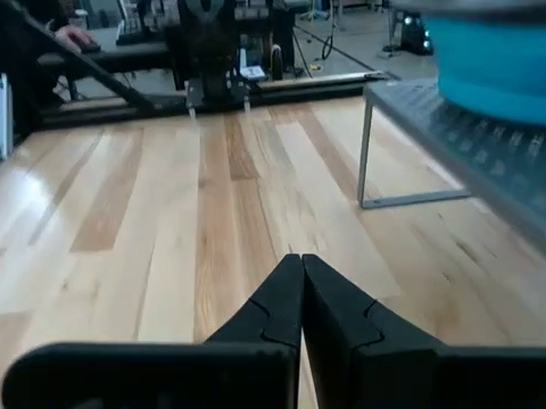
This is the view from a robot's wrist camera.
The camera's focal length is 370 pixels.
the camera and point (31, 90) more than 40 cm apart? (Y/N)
Y
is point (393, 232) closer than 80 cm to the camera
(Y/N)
Y
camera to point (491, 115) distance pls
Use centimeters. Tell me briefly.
The depth of point (491, 115) is 24.4 cm.
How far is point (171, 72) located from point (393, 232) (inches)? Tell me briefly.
The estimated distance from point (393, 232) to point (171, 72) is 37.9 in.
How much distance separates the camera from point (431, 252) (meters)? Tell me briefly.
Relative to the camera, point (431, 252) sits at a depth of 0.354 m.
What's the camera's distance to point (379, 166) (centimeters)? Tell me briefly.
Along the camera's viewing axis, point (379, 166) is 50.9 cm out.
